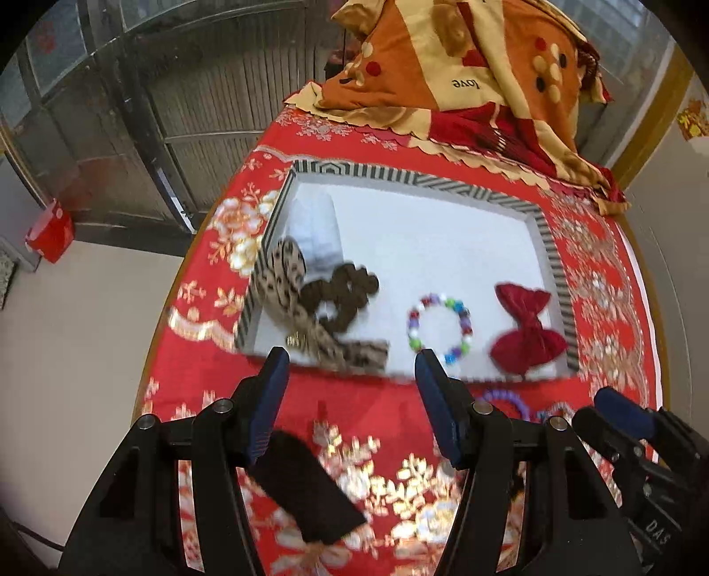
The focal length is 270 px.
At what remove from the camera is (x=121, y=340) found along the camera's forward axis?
99.5cm

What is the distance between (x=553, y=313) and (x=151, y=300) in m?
1.495

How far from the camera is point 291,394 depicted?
219mm

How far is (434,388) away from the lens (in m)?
0.094

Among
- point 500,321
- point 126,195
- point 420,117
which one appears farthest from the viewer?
point 126,195

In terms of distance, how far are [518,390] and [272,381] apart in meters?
0.248

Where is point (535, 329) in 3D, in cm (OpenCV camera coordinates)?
(18.8, 4.1, 23.1)

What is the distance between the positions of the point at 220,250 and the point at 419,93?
0.428 metres

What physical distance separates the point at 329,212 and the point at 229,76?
2.302 ft

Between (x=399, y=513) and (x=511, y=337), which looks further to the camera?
(x=511, y=337)

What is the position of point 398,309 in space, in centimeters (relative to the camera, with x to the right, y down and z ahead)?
(4.5, 1.9, 25.7)

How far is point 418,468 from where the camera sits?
194 mm

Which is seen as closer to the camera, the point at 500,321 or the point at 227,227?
the point at 500,321

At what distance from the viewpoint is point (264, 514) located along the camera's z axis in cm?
16.7

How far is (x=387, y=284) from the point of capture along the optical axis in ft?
0.880

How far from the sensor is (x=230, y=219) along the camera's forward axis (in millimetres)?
286

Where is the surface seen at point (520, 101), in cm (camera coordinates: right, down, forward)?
(32.2, -35.7, 34.9)

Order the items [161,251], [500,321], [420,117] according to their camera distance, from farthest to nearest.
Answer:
[161,251] > [420,117] > [500,321]

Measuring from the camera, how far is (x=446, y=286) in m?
0.271

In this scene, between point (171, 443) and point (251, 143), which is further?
point (251, 143)

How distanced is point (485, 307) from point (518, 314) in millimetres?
39

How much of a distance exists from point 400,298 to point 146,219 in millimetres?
1525

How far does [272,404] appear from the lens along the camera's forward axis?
0.093 metres
